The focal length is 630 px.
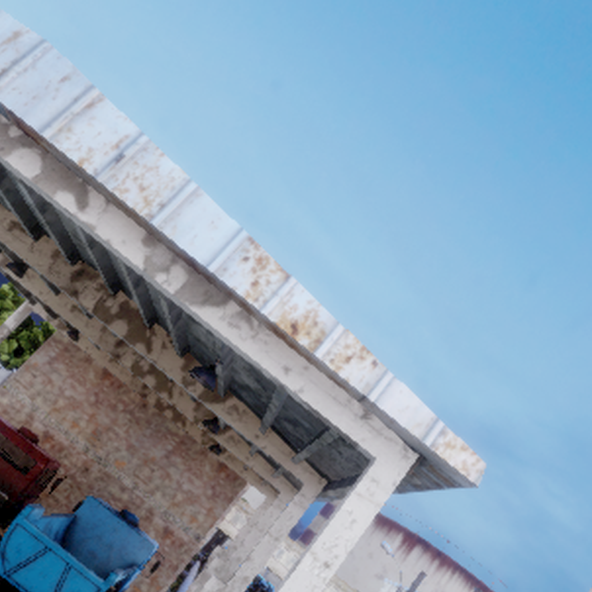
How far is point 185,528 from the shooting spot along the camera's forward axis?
85.1 feet

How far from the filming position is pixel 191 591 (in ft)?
80.2

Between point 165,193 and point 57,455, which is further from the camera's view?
point 57,455

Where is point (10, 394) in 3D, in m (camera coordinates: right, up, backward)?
(-11.84, -4.36, -27.11)

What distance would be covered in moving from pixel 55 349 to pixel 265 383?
63.7ft

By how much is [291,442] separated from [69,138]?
834 cm

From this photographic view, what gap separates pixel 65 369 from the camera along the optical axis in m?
27.7

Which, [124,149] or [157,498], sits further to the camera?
[157,498]

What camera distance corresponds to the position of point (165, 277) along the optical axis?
774 centimetres

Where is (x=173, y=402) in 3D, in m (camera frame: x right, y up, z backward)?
(-3.82, -3.52, -20.05)

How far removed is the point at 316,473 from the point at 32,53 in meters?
9.69

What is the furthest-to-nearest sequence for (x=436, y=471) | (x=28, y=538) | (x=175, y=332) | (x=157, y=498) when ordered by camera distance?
(x=157, y=498), (x=28, y=538), (x=175, y=332), (x=436, y=471)

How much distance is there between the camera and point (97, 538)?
20.6 metres

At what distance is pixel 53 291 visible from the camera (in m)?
20.4

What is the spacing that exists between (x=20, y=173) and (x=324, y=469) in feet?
27.6

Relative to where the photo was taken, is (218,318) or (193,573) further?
(193,573)

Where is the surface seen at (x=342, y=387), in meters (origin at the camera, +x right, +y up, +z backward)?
(0.57, -1.14, -7.45)

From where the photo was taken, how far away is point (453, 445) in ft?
23.0

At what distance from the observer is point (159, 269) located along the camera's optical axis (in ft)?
25.5

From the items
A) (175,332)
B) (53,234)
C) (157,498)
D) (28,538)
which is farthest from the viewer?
(157,498)

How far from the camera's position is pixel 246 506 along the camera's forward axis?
62.9 metres

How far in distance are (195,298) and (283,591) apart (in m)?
3.53

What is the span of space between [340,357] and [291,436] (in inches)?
258
